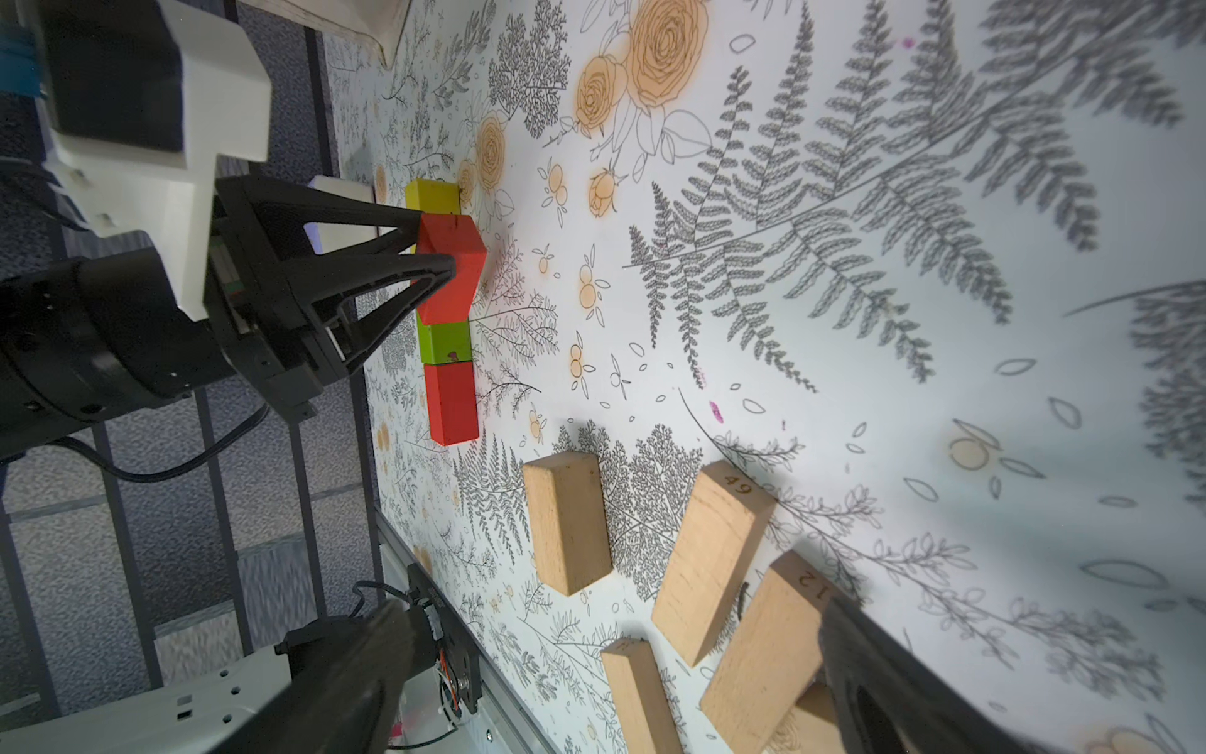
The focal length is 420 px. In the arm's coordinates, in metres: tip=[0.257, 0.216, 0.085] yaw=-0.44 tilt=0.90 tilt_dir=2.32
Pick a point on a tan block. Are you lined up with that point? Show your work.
Tan block: pixel (730, 506)
Going straight down, the gripper lands at: (771, 521)
Error right in the picture ≈ -0.011 m
Error up in the picture ≈ 0.002 m
Picture right, in the arm's axes = (cos(yaw), sin(yaw)) = (cos(-0.44), sin(-0.44)) = (0.905, -0.426)
Picture up, in the arm's axes = (-sin(yaw), cos(yaw)) = (0.426, 0.905)
Move = error right × picture right + error up × picture up = -0.011 × (0.905, -0.426) + 0.002 × (0.426, 0.905) = (-0.009, 0.006) m
Goal = tip + move = (0.257, 0.216) + (-0.009, 0.006) = (0.248, 0.222) m
Length of the move = √((-0.009)² + 0.006²) = 0.011 m
Lined up (within 0.02 m)? 0.011 < 0.02, so yes
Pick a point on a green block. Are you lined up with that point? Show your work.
Green block: pixel (446, 347)
Going straight down, the gripper lands at: (771, 521)
Error right in the picture ≈ -0.252 m
Error up in the picture ≈ 0.035 m
Picture right, in the arm's axes = (cos(yaw), sin(yaw)) = (cos(-0.44), sin(-0.44)) = (0.905, -0.426)
Picture up, in the arm's axes = (-sin(yaw), cos(yaw)) = (0.426, 0.905)
Move = error right × picture right + error up × picture up = -0.252 × (0.905, -0.426) + 0.035 × (0.426, 0.905) = (-0.213, 0.139) m
Goal = tip + move = (0.257, 0.216) + (-0.213, 0.139) = (0.044, 0.355) m
Length of the move = √((-0.213)² + 0.139²) = 0.254 m
Lined up (within 0.02 m)? 0.254 ≥ 0.02, so no
